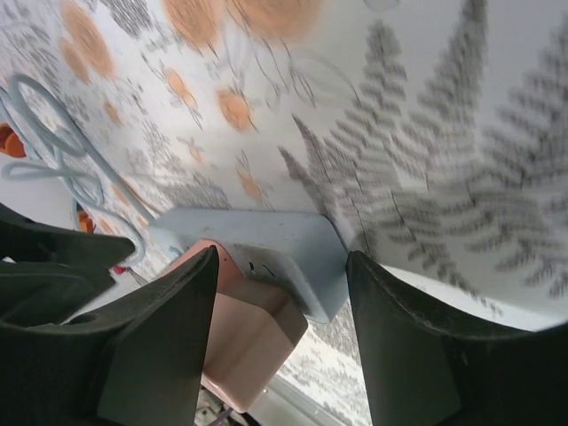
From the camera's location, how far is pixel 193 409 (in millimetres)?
112

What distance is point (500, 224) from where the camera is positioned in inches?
3.80

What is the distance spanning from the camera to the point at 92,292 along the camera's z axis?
214 mm

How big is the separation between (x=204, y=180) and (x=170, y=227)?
4.7cm

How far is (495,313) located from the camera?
0.119 metres

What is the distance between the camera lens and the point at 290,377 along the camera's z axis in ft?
1.252

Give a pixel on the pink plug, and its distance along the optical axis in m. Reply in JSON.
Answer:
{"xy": [253, 341], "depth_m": 0.132}

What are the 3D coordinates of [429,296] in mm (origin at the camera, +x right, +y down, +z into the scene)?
(38, 22, 91)

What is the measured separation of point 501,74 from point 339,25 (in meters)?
0.041

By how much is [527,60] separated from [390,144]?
0.040 meters

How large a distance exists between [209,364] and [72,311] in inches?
5.42

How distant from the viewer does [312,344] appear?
264 millimetres

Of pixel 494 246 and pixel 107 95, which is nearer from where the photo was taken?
pixel 494 246

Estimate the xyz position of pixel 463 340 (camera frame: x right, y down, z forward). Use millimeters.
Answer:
(26, 19, 50)

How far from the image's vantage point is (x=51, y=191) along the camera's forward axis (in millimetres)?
664

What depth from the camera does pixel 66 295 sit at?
21.1 cm

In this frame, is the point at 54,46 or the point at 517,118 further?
the point at 54,46

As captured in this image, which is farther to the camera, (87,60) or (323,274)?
(87,60)
